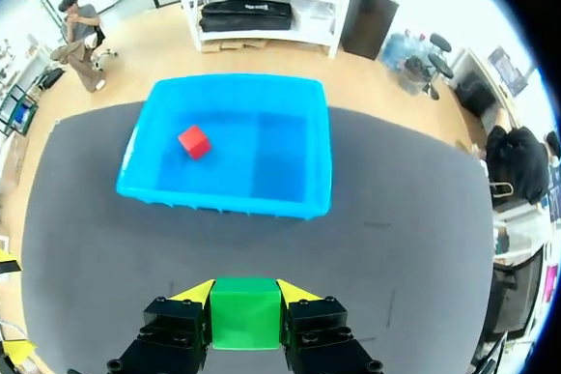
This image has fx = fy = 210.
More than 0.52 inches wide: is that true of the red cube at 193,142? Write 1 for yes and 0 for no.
1
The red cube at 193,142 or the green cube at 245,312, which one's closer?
the green cube
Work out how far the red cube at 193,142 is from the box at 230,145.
approximately 2.1 inches
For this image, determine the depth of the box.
approximately 10.6 inches
